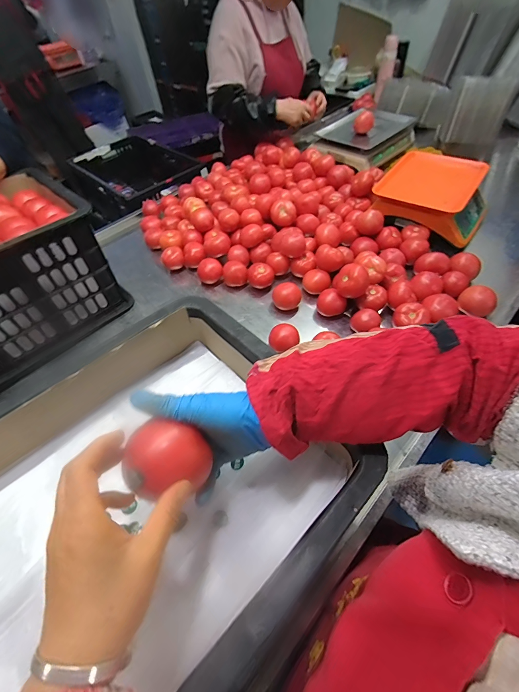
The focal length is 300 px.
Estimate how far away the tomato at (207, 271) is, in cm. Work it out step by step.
Endpoints: (209, 257), (209, 285)
Real size ≈ 7.6 cm
Apparent size = 285 - 257 = 28 px
Distance from the camera = focal length * real size / apparent size = 300 * 7.6 / 28 = 81.4 cm
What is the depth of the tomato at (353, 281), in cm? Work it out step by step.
Endpoints: (332, 280), (369, 280)
Real size ≈ 8.3 cm
Apparent size = 369 - 332 = 37 px
Distance from the camera = focal length * real size / apparent size = 300 * 8.3 / 37 = 67.3 cm
